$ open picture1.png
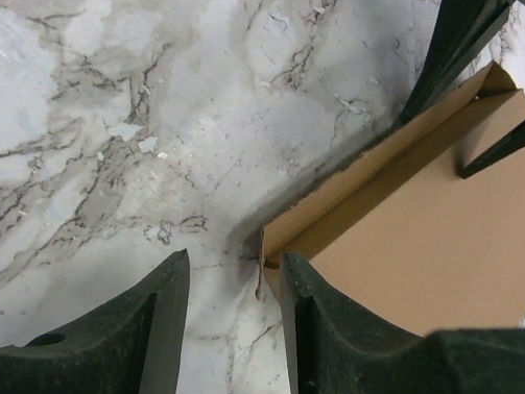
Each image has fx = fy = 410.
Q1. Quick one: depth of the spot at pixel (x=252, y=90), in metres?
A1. 0.202

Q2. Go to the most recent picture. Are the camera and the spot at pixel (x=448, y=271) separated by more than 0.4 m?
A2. Nope

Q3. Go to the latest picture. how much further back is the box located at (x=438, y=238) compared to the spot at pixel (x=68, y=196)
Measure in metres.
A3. 0.061

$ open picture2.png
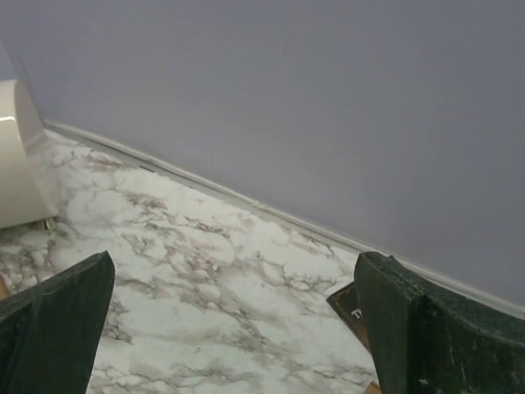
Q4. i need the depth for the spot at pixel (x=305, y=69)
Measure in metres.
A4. 0.603

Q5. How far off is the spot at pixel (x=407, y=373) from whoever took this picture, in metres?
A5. 0.103

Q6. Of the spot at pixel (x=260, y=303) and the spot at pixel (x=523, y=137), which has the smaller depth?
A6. spot at pixel (x=523, y=137)

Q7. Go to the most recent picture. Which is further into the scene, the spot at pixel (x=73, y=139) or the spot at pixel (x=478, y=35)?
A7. spot at pixel (x=73, y=139)

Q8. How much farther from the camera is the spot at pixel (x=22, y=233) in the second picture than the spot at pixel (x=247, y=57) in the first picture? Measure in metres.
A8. 0.552

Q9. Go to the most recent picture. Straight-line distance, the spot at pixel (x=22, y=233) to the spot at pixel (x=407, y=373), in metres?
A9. 0.812

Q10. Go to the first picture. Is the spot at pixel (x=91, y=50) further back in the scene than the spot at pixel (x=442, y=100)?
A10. Nope

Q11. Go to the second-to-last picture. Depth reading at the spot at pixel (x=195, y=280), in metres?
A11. 0.189

